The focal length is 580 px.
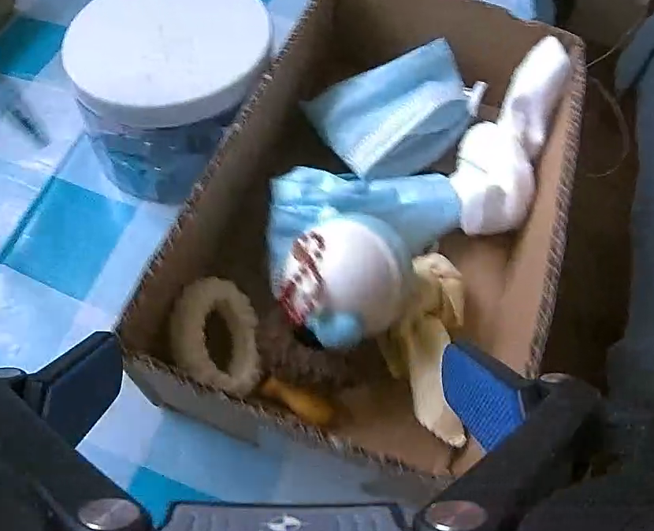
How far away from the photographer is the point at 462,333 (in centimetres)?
26.2

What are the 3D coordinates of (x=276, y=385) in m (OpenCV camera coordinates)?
(-0.019, 0.047, 0.224)

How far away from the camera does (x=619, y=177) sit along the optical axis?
1.015m

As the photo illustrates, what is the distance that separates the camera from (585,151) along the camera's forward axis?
1050mm

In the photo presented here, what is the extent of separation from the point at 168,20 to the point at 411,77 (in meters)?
0.122

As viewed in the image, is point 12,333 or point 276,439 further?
point 12,333

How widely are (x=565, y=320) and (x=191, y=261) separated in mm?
806

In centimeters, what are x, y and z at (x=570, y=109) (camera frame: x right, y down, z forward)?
(11.3, -7.0, 24.8)

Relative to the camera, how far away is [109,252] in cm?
26.9

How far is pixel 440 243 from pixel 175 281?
133 millimetres

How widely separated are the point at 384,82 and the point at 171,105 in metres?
0.107

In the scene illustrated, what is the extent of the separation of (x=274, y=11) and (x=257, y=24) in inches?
5.08

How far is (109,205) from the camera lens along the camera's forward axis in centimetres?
28.1

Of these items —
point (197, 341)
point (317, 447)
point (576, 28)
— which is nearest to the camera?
point (317, 447)

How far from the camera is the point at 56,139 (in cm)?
29.8

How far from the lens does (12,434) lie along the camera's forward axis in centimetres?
7.1

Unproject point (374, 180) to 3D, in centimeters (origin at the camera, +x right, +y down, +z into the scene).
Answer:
(2.1, -3.8, 26.0)

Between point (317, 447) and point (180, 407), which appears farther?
point (180, 407)

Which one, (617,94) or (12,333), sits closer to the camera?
(12,333)

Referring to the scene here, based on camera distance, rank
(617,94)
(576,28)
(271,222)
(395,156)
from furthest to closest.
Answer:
(576,28)
(617,94)
(395,156)
(271,222)

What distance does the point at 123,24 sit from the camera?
247mm

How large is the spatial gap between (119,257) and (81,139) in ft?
0.267

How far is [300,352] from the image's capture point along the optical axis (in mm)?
215
